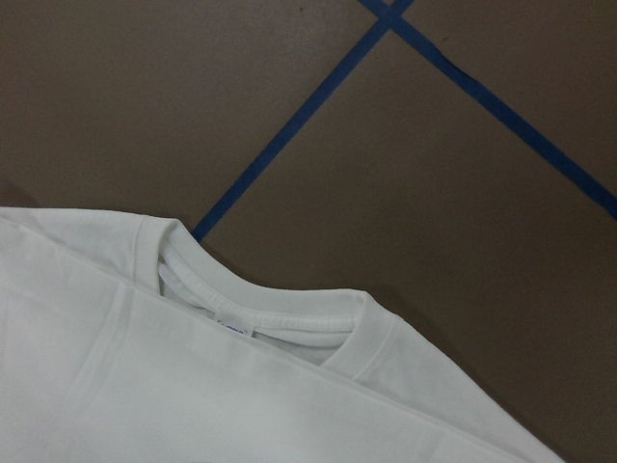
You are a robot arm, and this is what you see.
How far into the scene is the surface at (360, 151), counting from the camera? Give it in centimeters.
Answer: It's about 29.9cm away.
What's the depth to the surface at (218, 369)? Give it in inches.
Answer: Somewhere near 12.1in.
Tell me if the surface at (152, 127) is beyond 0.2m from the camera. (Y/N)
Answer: Y.
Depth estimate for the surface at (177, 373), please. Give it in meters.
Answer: Roughly 0.319m.
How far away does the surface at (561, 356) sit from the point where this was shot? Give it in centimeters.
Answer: It's 27.0cm away.
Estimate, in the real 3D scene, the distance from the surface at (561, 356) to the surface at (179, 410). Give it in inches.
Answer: Somewhere around 10.1in.
